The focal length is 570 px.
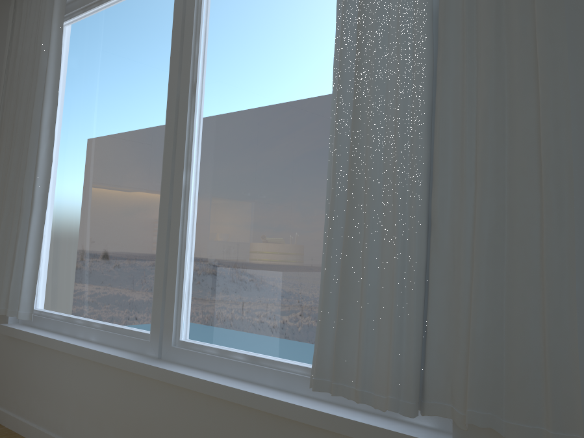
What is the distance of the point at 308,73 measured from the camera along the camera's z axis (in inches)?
84.3

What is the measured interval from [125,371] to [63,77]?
185cm

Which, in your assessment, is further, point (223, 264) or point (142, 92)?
point (142, 92)

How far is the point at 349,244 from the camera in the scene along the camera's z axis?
1.72 m

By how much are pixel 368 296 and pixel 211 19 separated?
1.54m

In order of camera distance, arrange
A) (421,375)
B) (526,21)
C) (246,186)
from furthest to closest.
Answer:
(246,186), (421,375), (526,21)

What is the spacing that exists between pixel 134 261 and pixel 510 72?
1.93 metres

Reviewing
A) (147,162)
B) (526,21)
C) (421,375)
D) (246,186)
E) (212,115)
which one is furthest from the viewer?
(147,162)

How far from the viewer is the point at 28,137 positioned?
10.6 feet

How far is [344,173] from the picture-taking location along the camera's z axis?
181 centimetres

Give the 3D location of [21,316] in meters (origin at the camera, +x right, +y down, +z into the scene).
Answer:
(-1.43, 0.52, 3.05)

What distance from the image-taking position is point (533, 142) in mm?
1445

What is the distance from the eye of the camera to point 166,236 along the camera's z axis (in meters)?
2.56

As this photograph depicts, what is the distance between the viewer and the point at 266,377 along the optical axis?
6.96ft

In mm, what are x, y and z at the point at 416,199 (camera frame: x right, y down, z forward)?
(341, -55, 1584)

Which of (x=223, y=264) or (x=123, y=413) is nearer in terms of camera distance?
(x=223, y=264)

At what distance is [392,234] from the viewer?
5.33ft

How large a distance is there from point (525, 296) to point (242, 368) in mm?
1141

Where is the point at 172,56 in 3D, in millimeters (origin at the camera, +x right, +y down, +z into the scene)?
(-563, -765, 2647)

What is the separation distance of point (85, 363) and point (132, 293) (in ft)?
1.35

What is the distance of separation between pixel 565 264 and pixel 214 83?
1.64 metres

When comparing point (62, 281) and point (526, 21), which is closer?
point (526, 21)

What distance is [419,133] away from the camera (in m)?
1.60
